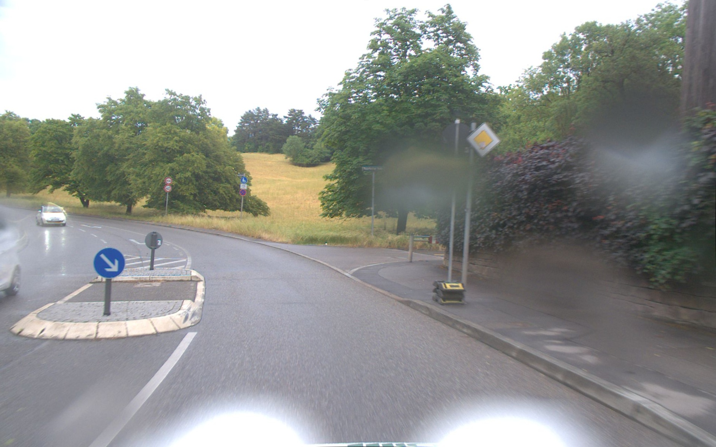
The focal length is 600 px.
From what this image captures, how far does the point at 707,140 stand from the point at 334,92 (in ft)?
104

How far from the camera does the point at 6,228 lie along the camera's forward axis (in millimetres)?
11493

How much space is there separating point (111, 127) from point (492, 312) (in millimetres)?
64560

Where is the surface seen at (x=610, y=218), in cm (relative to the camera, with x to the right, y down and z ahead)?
(391, -3, 954)

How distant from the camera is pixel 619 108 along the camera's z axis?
113 ft

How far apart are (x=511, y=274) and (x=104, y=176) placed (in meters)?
58.4

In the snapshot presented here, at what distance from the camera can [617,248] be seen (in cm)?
923

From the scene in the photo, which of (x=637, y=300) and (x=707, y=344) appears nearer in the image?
(x=707, y=344)

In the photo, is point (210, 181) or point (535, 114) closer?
point (210, 181)

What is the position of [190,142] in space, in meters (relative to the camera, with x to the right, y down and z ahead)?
(-17.00, -7.21, 58.87)

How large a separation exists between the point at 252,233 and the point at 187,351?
94.0ft

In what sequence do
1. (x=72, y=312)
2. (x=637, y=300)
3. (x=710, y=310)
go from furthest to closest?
(x=637, y=300) → (x=72, y=312) → (x=710, y=310)

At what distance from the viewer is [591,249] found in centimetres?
1036

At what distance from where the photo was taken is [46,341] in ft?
25.4

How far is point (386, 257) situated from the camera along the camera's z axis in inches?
866

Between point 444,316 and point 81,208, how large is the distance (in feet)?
242

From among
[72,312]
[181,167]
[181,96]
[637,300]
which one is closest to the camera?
[72,312]

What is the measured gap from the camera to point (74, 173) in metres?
72.0

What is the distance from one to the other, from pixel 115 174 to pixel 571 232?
59.0 metres

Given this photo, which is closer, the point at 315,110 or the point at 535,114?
the point at 315,110

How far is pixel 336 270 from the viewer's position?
17010 millimetres

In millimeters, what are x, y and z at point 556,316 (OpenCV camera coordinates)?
(2820, 1342, 8792)

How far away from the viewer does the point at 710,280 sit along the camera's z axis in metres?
7.84
